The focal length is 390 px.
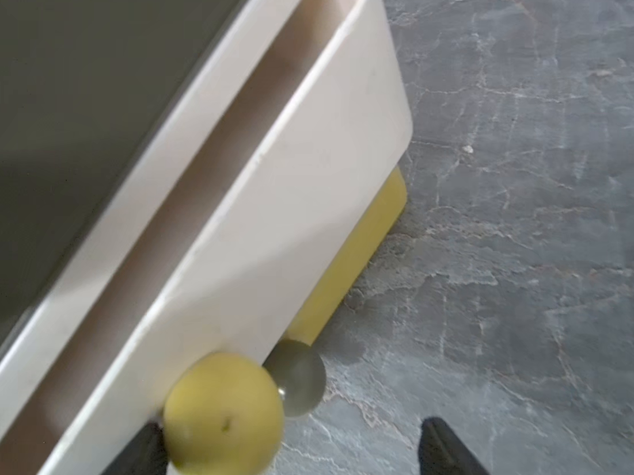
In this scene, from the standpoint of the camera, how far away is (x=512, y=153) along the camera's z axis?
0.19 meters

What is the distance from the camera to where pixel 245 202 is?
0.266ft

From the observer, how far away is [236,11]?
2.71 inches

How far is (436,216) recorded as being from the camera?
19.7 centimetres

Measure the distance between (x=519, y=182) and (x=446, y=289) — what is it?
57 millimetres

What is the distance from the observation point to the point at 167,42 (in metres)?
0.06

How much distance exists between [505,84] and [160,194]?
0.627 feet

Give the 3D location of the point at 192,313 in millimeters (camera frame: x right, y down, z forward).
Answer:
(-27, 15, 84)

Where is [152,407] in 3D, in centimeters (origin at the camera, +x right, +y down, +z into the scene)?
(-3.8, 3.7, 8.7)

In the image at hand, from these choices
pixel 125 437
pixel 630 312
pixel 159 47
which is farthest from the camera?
pixel 630 312

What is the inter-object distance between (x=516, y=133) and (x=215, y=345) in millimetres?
172

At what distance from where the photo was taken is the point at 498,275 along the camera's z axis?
0.594 feet

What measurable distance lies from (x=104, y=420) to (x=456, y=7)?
248 mm

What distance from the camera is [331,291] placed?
180 mm

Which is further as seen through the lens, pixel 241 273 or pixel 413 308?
pixel 413 308

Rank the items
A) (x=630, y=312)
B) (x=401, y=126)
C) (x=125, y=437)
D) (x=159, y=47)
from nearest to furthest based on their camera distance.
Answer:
(x=159, y=47) → (x=125, y=437) → (x=401, y=126) → (x=630, y=312)

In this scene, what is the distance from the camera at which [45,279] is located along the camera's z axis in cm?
6.5

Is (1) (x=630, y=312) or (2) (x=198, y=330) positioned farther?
(1) (x=630, y=312)

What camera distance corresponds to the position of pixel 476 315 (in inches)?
7.07

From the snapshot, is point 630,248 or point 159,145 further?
point 630,248

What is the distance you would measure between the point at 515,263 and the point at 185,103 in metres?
0.16

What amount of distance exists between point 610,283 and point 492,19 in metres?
0.14

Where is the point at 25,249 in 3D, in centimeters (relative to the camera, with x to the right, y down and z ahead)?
(-4.8, 0.2, 6.0)
